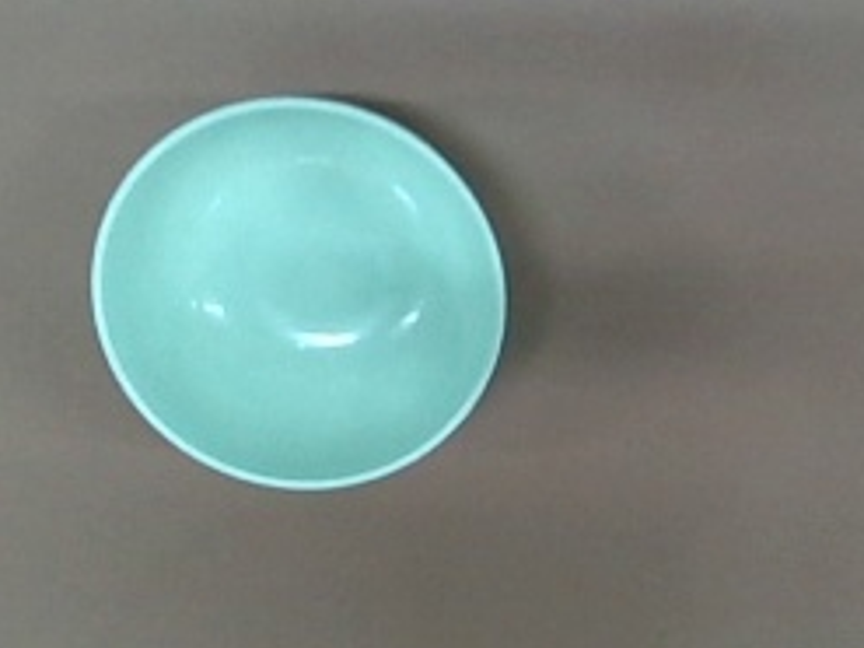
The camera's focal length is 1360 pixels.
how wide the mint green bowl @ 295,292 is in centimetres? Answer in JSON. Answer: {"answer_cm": 13.6}
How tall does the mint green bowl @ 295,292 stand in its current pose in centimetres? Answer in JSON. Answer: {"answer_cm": 4.6}
